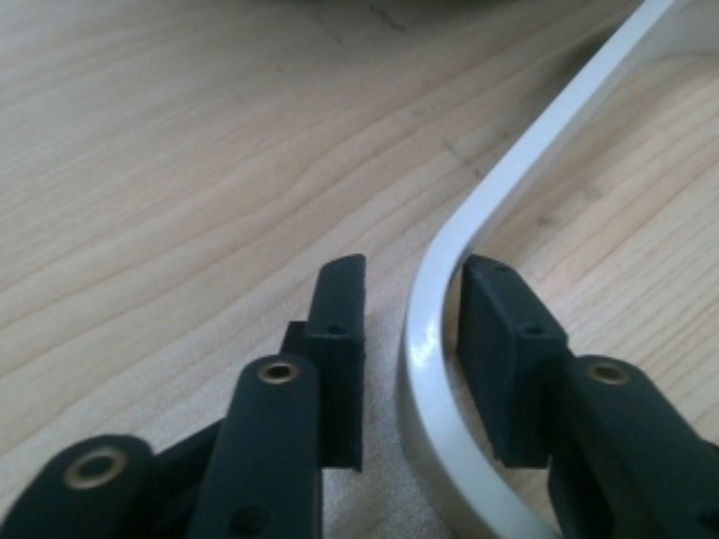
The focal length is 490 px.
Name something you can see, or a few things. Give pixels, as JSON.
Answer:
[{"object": "white ring", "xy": [423, 337]}]

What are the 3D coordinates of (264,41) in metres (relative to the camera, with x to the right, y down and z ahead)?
(-0.035, -0.083, 0.178)

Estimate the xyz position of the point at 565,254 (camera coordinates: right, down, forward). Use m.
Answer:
(0.053, -0.004, 0.126)

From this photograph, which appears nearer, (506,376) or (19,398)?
(506,376)

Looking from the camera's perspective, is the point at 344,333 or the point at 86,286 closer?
the point at 344,333

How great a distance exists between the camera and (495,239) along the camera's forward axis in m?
0.130

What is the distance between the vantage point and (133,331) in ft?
0.401

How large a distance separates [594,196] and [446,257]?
69 mm

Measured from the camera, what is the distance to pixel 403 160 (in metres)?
0.145

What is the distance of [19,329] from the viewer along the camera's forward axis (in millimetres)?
124

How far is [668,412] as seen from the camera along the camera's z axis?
6.0 centimetres

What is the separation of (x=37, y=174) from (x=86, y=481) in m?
0.130

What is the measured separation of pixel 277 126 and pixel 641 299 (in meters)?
0.115

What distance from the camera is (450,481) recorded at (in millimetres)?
69

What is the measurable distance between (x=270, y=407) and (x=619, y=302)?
0.308 feet

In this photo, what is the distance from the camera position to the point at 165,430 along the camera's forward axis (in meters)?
0.109

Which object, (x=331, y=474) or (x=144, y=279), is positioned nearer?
(x=331, y=474)

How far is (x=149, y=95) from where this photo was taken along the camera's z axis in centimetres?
16.7
